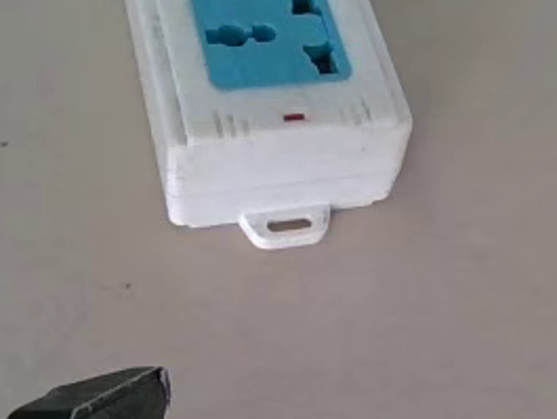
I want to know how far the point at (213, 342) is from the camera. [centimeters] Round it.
The camera is 20 centimeters from the point at (213, 342).

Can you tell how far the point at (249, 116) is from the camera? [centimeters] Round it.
That's 19 centimeters.

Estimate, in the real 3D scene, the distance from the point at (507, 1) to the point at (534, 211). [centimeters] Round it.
approx 9 centimeters

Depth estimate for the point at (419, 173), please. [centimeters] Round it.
I'd estimate 23 centimeters.

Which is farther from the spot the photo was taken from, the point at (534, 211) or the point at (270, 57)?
It would be the point at (534, 211).

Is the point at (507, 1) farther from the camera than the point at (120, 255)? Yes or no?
Yes.

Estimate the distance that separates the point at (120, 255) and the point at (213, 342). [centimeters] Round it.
Best guess: 3 centimeters.

